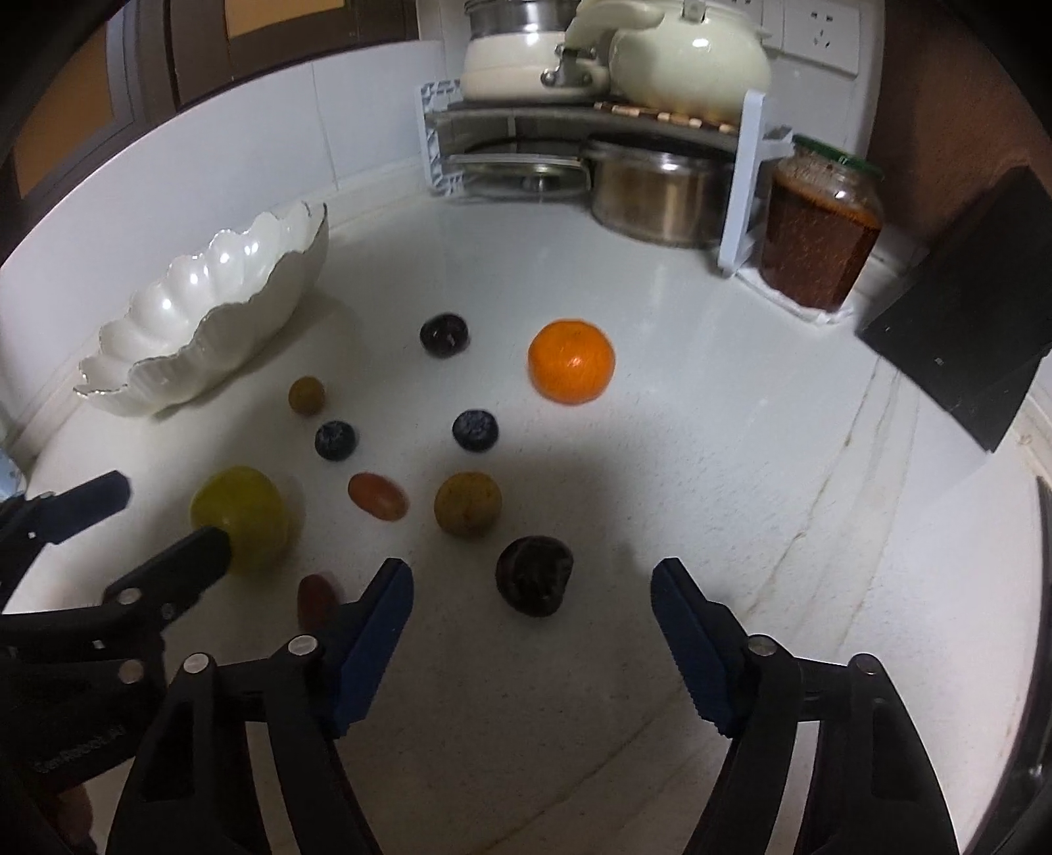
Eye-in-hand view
Question: Which direction should the dark fruit at <534, 565> be nudged, left or right, to bring it sideways toward the sauce jar in the picture?
Answer: Right.

Question: To find the sauce jar in a copy of this photo rotated 180 degrees, should you look on the right or left?
Answer: Left.

Question: Would the lens need a shorter focus distance for the sauce jar than for the dark fruit at <534, 565>?
Answer: No.

Question: A robot ignoring depth compares the image sizes of the sauce jar and the dark fruit at <534, 565>. Would it overestimate or underestimate the true size of the dark fruit at <534, 565> relative to the sauce jar?
Answer: Overestimate.

